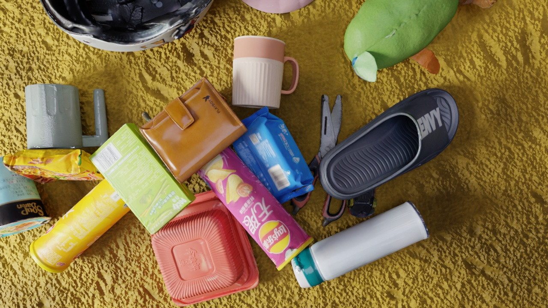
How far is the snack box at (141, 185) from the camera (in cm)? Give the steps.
Edge pixels: (108, 138), (174, 217)
Actual size parallel to the image plane ≈ 15.8 cm
Size in pixels = √((174 - 108)² + (217 - 138)²) = 103 px
Focal length ≈ 390 px
Distance = focal length · actual size / size in pixels = 390 · 15.8 / 103 = 59.8 cm
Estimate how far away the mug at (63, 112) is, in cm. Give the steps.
Edge pixels: (25, 115), (106, 115)
Actual size parallel to the image plane ≈ 13.7 cm
Size in pixels = 106 - 25 = 81 px
Distance = focal length · actual size / size in pixels = 390 · 13.7 / 81 = 66.0 cm
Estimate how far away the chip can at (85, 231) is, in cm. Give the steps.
Edge pixels: (38, 265), (117, 193)
Actual size parallel to the image plane ≈ 18.1 cm
Size in pixels = √((117 - 38)² + (265 - 193)²) = 107 px
Distance = focal length · actual size / size in pixels = 390 · 18.1 / 107 = 66.0 cm
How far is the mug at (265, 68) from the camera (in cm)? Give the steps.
Edge pixels: (260, 36), (260, 108)
Actual size parallel to the image plane ≈ 11.8 cm
Size in pixels = 108 - 36 = 72 px
Distance = focal length · actual size / size in pixels = 390 · 11.8 / 72 = 63.9 cm
